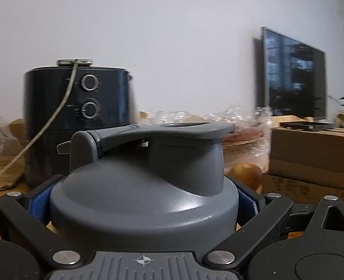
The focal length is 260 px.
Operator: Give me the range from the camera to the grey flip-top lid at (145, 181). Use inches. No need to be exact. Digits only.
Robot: 4
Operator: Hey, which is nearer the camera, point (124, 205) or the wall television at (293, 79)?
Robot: point (124, 205)
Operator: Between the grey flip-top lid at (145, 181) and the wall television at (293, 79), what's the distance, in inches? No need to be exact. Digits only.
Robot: 71
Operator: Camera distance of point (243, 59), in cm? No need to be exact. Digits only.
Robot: 143
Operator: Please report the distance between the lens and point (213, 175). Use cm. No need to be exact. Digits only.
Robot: 10
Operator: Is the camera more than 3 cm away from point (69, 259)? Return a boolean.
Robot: true
